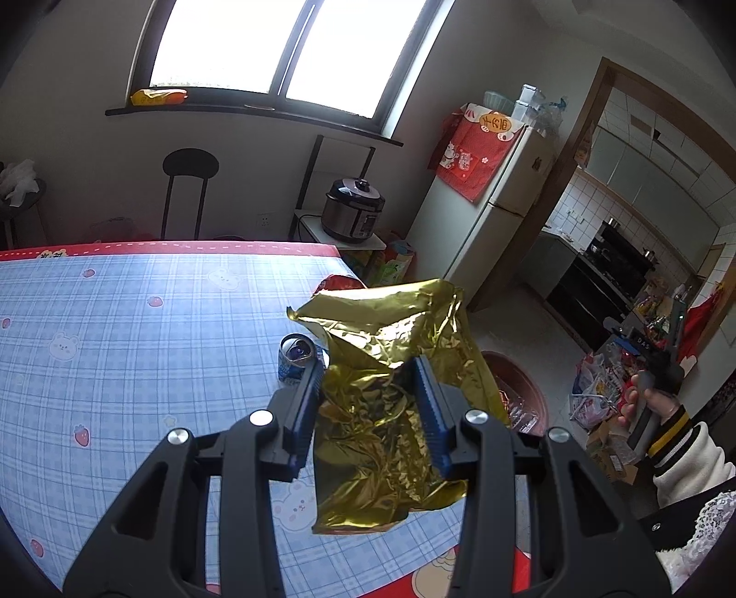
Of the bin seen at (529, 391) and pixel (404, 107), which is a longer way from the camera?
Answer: The more distant is pixel (404, 107).
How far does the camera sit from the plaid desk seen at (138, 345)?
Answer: I'd say 0.300 metres.
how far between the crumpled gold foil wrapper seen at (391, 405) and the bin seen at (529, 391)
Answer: 0.656 metres
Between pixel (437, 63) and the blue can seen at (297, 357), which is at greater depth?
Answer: Pixel (437, 63) is farther.
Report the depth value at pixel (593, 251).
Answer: I'd estimate 2.476 metres.
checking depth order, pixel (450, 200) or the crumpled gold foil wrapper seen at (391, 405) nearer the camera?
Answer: The crumpled gold foil wrapper seen at (391, 405) is the nearer one.
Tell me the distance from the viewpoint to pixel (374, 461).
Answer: Its depth is about 0.100 metres.
